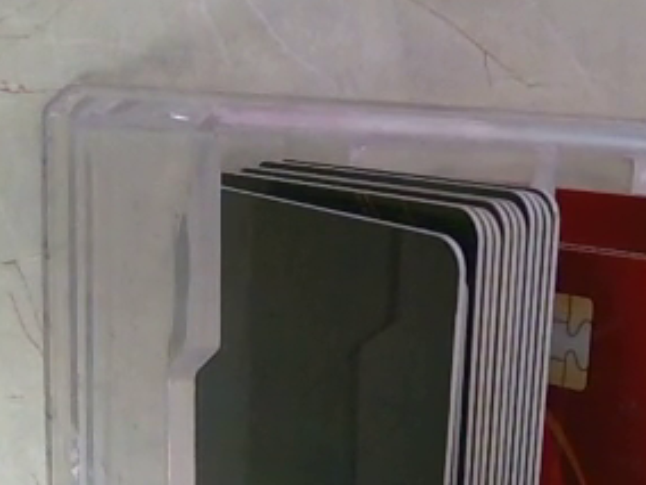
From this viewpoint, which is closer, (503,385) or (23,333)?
(503,385)

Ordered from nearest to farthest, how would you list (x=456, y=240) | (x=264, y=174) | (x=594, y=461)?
1. (x=456, y=240)
2. (x=594, y=461)
3. (x=264, y=174)

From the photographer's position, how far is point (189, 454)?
13.8 centimetres

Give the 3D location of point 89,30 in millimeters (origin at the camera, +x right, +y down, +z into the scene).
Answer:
(-31, -29, 127)

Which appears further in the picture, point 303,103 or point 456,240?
point 303,103

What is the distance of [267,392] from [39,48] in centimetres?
5.6

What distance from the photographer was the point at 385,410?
0.087 metres

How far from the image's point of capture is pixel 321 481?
0.099 meters

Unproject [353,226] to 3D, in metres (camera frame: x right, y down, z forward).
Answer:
(0.003, -0.002, 0.092)

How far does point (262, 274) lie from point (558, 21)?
0.216 feet

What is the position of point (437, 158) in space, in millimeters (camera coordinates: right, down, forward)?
(18, -13, 139)

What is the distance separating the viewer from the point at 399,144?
0.138m

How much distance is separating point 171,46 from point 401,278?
6.2 centimetres

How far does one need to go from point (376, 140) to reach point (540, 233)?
0.060 m

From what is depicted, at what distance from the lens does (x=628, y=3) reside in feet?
0.466

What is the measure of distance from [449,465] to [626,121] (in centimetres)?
8.7

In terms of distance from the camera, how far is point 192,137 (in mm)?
132

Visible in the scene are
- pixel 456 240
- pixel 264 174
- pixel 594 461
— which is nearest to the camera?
pixel 456 240

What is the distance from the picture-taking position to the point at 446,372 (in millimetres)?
78

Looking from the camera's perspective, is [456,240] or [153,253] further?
[153,253]

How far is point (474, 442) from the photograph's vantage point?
0.258 ft

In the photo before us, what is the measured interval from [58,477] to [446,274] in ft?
0.268

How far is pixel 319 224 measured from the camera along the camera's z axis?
98 mm
